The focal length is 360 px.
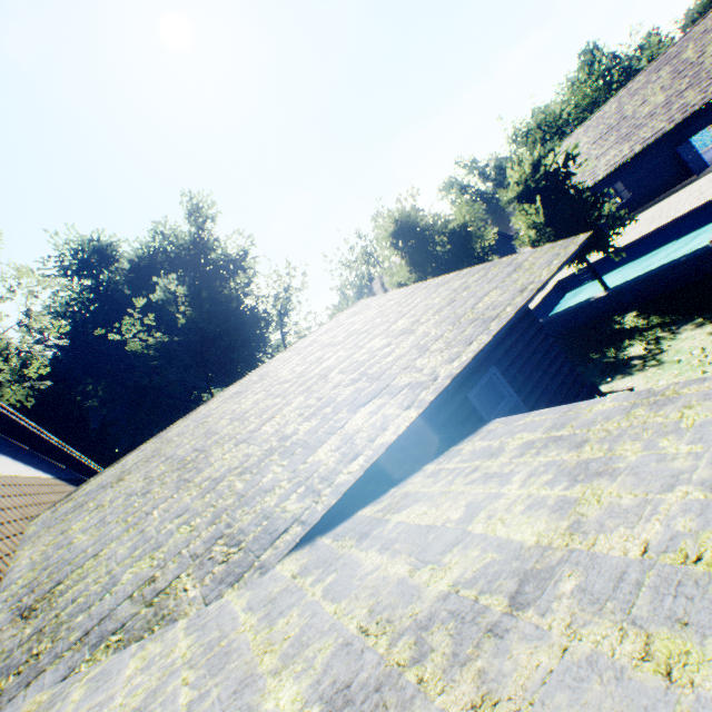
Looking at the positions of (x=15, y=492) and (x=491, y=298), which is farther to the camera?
(x=15, y=492)

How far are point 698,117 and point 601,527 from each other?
1280 inches

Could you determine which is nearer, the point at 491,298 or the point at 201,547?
the point at 201,547

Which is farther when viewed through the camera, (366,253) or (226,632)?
(366,253)

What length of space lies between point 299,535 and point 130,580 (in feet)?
6.91

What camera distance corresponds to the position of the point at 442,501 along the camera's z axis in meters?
2.50

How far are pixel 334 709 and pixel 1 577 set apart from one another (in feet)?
22.7

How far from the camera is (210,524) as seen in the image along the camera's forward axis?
12.9ft

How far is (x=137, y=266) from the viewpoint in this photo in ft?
137

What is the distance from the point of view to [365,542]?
249 cm

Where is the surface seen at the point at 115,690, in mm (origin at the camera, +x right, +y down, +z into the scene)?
(-1520, 2109, 2246)

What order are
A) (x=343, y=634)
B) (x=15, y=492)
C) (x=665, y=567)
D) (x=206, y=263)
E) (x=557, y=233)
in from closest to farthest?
(x=665, y=567) < (x=343, y=634) < (x=15, y=492) < (x=557, y=233) < (x=206, y=263)

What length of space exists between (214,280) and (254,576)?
4390cm

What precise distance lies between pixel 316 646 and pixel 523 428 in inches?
90.4

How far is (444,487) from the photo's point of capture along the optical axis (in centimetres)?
271

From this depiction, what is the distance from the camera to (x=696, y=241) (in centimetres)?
1755

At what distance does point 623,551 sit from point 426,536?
1.06m

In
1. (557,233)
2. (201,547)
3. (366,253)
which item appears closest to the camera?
(201,547)

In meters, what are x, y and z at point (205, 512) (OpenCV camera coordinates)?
(-1.79, 1.86, 4.24)

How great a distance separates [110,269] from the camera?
42562 millimetres

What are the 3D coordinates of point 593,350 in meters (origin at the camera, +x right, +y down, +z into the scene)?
(7.18, -0.15, 10.77)

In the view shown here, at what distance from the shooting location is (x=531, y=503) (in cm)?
191

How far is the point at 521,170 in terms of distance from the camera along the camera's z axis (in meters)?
12.6
